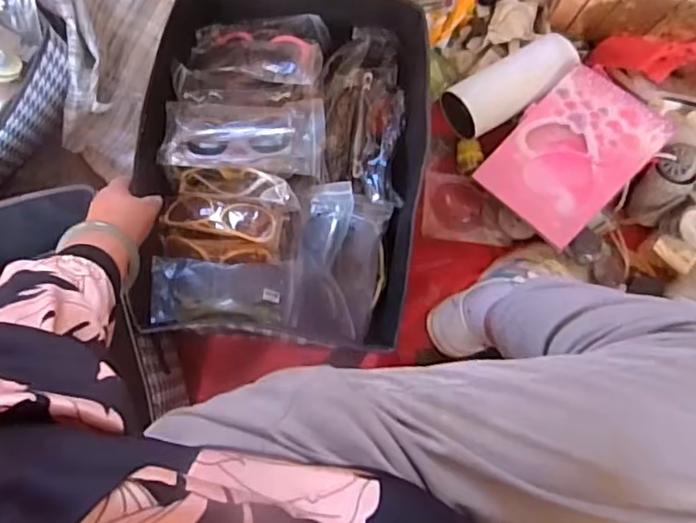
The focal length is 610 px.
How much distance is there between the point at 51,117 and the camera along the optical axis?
0.784m

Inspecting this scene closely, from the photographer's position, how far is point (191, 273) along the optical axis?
27.75 inches

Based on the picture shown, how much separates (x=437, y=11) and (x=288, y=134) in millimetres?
319

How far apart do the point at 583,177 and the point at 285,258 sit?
15.64 inches

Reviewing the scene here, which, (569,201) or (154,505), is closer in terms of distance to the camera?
(154,505)

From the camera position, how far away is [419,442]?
1.384 feet

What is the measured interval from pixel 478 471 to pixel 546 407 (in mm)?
61

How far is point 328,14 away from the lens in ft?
2.550

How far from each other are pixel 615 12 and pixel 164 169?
0.597m

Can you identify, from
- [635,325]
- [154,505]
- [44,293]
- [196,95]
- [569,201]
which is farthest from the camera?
[569,201]

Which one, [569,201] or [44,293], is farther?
[569,201]

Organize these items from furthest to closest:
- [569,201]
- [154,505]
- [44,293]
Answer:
[569,201] > [44,293] > [154,505]

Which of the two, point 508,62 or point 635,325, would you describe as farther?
point 508,62

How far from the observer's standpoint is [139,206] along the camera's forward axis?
58.7cm

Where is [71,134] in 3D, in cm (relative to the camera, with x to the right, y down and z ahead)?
(-38.2, -17.5, 78.5)

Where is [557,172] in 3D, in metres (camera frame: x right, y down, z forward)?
(0.269, -0.123, 0.826)

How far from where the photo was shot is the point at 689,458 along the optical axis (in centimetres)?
41.8

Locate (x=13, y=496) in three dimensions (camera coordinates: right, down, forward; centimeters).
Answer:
(-9.8, 6.7, 18.0)

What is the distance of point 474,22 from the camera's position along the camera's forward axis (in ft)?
2.954

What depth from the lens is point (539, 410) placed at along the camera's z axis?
16.84 inches

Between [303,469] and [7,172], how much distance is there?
0.737 m

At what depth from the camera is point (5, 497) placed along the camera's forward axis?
178 millimetres

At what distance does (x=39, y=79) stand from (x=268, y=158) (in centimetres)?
29.8
